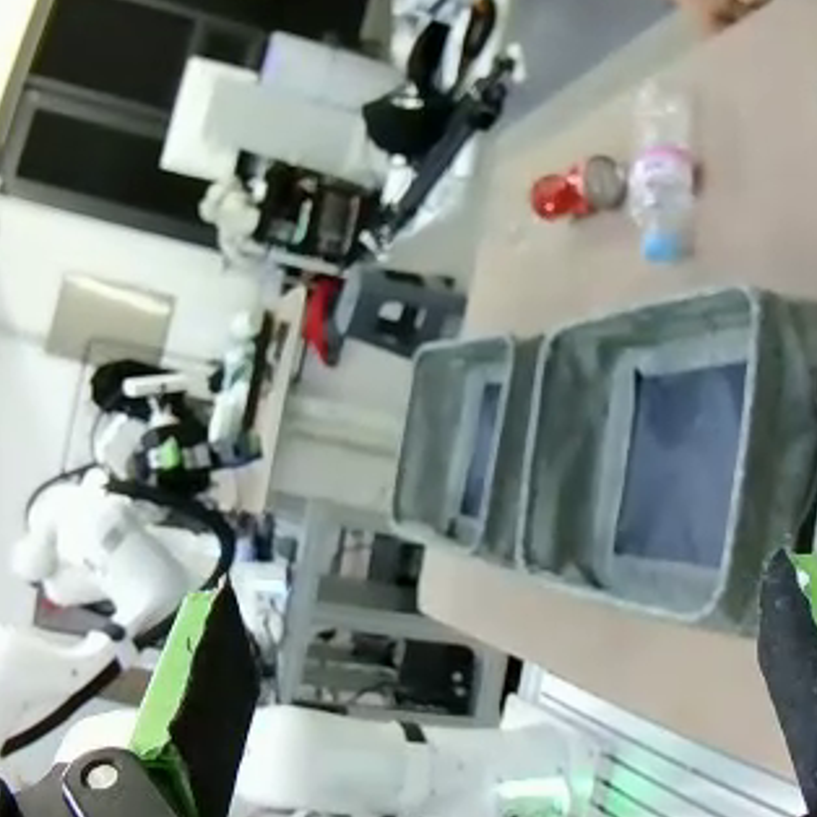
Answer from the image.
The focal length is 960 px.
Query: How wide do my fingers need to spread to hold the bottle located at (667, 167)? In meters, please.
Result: 0.057
